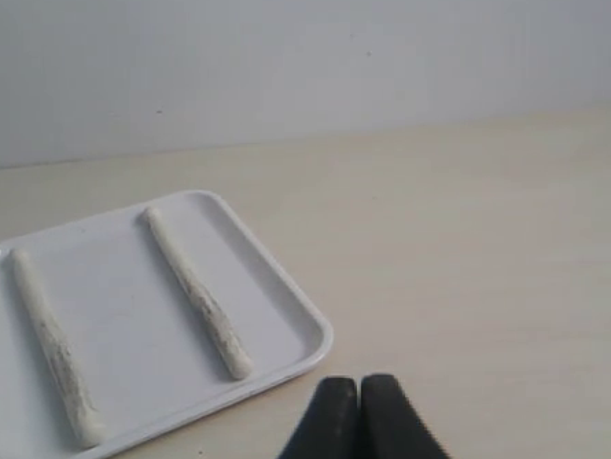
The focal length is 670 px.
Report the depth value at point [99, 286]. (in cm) Around 50.0 centimeters
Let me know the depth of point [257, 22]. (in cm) Around 63.7 centimeters
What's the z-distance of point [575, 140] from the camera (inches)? Around 25.3 inches
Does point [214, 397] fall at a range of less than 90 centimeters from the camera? Yes
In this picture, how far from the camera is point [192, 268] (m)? Around 0.511 meters
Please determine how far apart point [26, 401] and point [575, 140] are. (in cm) Around 51.9 centimeters
